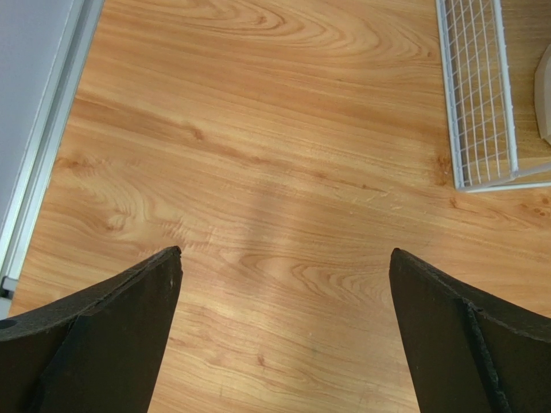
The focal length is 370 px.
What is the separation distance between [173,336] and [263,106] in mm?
209

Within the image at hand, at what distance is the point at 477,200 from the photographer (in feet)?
1.01

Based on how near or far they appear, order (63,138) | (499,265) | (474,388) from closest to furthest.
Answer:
(474,388) < (499,265) < (63,138)

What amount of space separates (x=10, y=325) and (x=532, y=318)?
0.359 ft

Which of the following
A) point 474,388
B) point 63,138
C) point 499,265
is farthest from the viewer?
point 63,138

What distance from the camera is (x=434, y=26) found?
31.9 cm

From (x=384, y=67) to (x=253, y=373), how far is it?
0.28m

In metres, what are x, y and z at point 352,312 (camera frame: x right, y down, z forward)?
(0.064, 0.089, 0.308)

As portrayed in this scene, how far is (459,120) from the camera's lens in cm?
31.4

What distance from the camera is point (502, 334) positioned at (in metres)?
0.07

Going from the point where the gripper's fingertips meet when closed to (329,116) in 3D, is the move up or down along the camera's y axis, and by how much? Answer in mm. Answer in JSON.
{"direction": "up", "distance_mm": 98}

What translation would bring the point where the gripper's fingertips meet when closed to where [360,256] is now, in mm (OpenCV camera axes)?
(67, 22, 161)

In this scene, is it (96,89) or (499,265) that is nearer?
(499,265)

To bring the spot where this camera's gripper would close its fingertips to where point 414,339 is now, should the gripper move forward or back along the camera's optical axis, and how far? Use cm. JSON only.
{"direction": "back", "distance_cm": 2.9}

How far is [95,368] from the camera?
79 mm

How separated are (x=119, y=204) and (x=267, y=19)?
0.674ft

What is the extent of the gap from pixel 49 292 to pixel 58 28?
0.792 ft

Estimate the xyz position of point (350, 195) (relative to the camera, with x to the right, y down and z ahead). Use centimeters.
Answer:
(6.4, -0.9, 31.3)

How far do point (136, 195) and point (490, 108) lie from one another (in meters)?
0.31

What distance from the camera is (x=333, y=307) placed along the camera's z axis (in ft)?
1.01

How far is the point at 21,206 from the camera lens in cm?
33.8

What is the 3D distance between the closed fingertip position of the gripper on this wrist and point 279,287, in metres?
0.17

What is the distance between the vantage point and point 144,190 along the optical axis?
32.1 centimetres

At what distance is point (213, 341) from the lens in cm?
31.1

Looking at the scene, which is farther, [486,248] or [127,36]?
[127,36]

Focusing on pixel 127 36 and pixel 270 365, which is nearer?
pixel 270 365

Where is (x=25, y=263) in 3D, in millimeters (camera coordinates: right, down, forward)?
(-213, 48, 321)
